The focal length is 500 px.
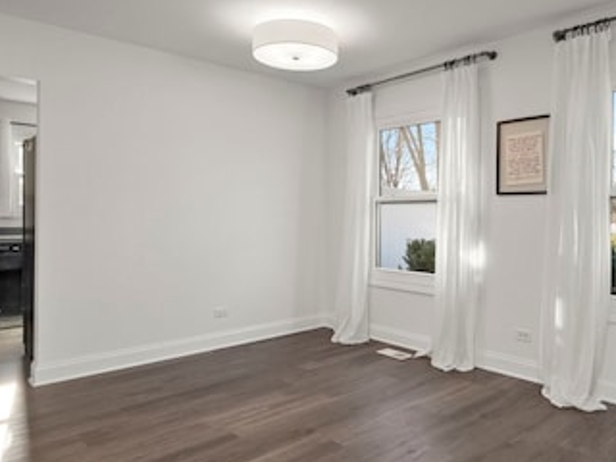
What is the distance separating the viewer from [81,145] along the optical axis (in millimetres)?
4055

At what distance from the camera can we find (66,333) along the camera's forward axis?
403 cm

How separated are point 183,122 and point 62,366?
2.13 m

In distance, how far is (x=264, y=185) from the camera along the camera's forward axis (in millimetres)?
5018

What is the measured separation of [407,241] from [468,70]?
1.69 metres

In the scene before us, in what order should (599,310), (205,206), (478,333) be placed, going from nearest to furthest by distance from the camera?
(599,310) < (478,333) < (205,206)

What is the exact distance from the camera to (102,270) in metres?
4.19

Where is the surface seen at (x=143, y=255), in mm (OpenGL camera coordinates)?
(-1303, -192, -4373)

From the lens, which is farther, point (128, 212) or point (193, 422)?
point (128, 212)

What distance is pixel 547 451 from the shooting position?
2.46 metres

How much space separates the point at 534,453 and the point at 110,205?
346 cm

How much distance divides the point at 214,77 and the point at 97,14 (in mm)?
1195

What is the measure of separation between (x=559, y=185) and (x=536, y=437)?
161cm

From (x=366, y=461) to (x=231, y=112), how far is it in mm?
3347

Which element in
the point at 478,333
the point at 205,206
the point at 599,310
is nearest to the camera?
the point at 599,310

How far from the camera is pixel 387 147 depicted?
16.0 feet

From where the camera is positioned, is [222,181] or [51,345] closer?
[51,345]

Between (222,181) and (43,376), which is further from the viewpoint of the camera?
(222,181)

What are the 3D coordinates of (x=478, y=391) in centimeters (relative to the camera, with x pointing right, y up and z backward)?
(120, -111, -337)

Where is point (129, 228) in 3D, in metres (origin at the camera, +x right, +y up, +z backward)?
(-1.38, 0.03, -4.29)

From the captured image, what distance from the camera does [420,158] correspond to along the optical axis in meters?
4.56

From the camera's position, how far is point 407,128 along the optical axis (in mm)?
4653

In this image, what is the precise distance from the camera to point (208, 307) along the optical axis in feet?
15.5
